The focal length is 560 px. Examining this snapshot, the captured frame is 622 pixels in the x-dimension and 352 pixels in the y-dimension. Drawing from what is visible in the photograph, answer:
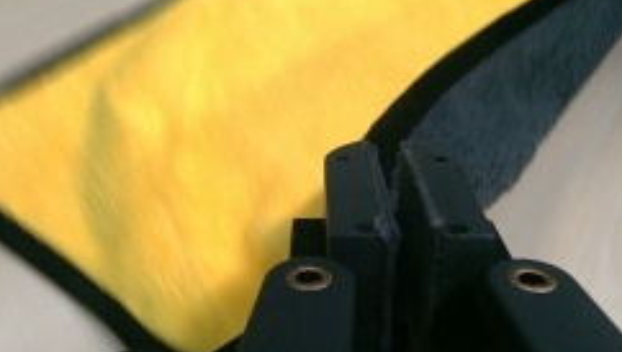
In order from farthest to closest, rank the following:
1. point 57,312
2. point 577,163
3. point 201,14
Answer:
1. point 201,14
2. point 577,163
3. point 57,312

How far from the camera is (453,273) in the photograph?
3.05 inches

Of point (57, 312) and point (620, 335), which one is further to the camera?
point (57, 312)

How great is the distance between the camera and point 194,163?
0.263 metres

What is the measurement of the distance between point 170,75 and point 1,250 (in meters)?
0.119

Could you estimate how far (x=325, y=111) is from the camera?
29.3cm

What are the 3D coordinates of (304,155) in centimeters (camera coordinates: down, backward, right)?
(-1.0, -27.3, -0.3)

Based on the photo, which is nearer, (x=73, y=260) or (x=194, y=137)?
(x=73, y=260)

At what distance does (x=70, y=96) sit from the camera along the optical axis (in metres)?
0.278

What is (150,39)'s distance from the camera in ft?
1.025

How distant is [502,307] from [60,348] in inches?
7.17

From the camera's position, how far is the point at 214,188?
25.5 centimetres

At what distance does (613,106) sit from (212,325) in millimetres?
269

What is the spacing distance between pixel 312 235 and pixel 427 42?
0.908 ft

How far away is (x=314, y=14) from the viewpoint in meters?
0.346

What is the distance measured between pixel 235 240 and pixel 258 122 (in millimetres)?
70

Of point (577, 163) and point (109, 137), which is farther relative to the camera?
point (577, 163)

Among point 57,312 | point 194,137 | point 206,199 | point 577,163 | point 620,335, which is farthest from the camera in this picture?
point 577,163

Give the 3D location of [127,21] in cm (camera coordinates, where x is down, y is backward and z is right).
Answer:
(-8.9, -32.1, -10.5)

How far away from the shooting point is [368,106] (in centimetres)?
30.0

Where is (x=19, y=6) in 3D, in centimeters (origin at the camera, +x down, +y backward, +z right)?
(-9.6, -31.8, -16.4)

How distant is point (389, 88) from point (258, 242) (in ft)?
0.407

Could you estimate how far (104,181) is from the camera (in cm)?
25.0
